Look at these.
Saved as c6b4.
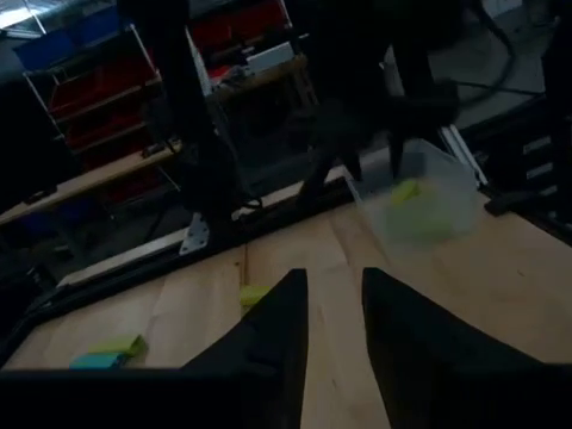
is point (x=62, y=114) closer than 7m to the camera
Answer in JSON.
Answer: {"value": true}
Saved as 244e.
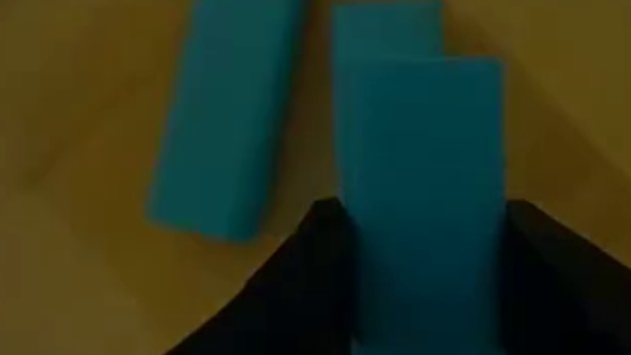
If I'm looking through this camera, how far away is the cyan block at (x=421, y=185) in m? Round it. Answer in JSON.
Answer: {"value_m": 0.09}
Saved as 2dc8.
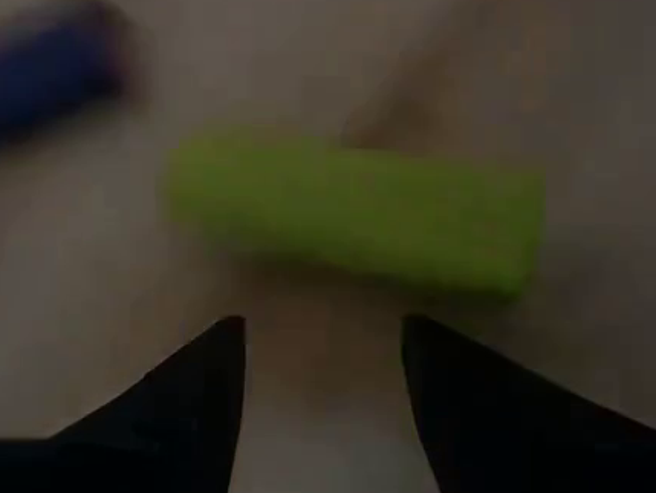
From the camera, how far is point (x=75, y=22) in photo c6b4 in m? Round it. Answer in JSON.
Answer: {"value_m": 3.52}
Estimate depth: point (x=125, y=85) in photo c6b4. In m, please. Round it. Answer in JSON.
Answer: {"value_m": 3.56}
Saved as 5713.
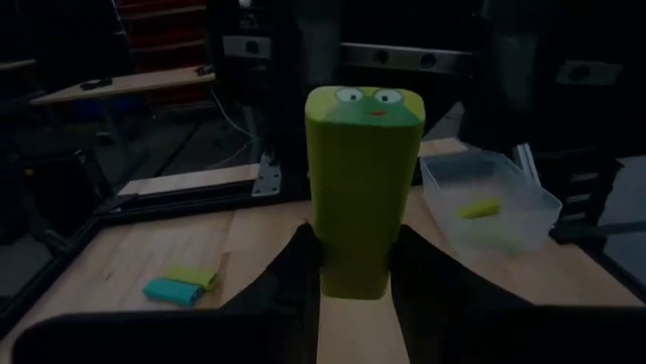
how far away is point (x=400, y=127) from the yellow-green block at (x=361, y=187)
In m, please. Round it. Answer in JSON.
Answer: {"value_m": 0.02}
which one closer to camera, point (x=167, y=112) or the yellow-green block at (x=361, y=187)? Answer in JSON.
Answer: {"value": "yellow-green block at (x=361, y=187)"}
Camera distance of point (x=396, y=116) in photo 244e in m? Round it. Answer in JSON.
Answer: {"value_m": 0.09}
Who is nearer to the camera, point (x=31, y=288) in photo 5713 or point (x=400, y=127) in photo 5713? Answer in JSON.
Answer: {"value": "point (x=400, y=127) in photo 5713"}
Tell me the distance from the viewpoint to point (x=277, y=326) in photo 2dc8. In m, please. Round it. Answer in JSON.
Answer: {"value_m": 0.12}
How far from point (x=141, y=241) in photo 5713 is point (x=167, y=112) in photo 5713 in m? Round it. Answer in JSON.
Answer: {"value_m": 3.50}
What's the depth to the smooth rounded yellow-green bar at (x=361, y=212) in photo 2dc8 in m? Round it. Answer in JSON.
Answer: {"value_m": 0.10}
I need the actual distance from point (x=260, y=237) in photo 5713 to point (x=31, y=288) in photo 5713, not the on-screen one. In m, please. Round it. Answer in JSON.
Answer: {"value_m": 0.32}
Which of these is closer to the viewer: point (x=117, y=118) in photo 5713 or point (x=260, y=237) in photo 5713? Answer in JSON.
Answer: {"value": "point (x=260, y=237) in photo 5713"}
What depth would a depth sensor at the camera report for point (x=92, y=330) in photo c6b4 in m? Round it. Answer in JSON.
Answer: {"value_m": 0.57}
